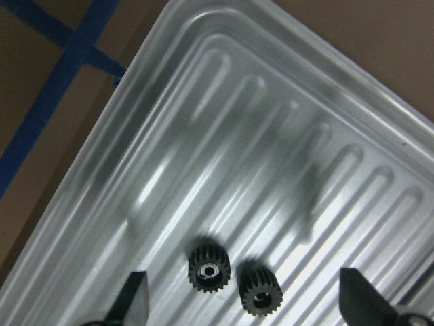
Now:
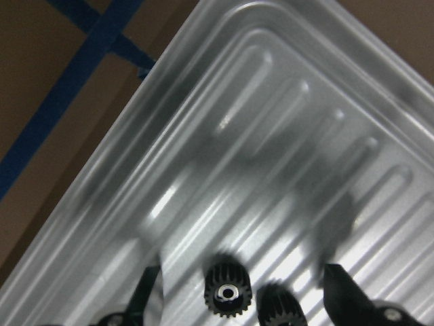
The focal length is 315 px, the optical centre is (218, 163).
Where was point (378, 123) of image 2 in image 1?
[328, 110]
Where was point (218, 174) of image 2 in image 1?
[191, 165]
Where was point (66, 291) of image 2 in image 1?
[64, 283]
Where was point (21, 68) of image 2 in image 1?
[5, 83]
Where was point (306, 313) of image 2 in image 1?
[281, 284]
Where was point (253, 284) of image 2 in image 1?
[232, 262]
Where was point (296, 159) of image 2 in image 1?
[260, 146]
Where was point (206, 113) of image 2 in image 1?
[176, 111]
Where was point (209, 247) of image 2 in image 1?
[190, 232]
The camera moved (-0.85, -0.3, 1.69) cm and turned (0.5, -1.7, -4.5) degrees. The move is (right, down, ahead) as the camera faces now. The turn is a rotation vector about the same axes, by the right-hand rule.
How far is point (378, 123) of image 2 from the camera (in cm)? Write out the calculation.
Match in image 1: (328, 110)
Lens distortion: small
Corrected for the turn = (328, 110) rotated by (-0.5, 1.7, 4.5) degrees = (342, 121)
Parallax in x = 342 − 378 = -36 px
Pixels from centre = 342 − 218 = 124 px
Depth = (focal length × move right − pixels from centre × move ahead) / parallax = (315 × (-0.85) − 124 × 1.69) / (-36) = (-267.75 − 209.56) / (-36) = -477.31 / (-36) = 13.3 cm
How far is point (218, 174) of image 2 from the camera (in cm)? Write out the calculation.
Match in image 1: (191, 165)
Lens distortion: small
Corrected for the turn = (191, 165) rotated by (-0.5, 1.7, 4.5) degrees = (200, 166)
Parallax in x = 200 − 218 = -18 px
Pixels from centre = 200 − 218 = -18 px
Depth = (focal length × move right − pixels from centre × move ahead) / parallax = (315 × (-0.85) − (-18) × 1.69) / (-18) = (-267.75 − (-30.42)) / (-18) = -237.33 / (-18) = 13.2 cm
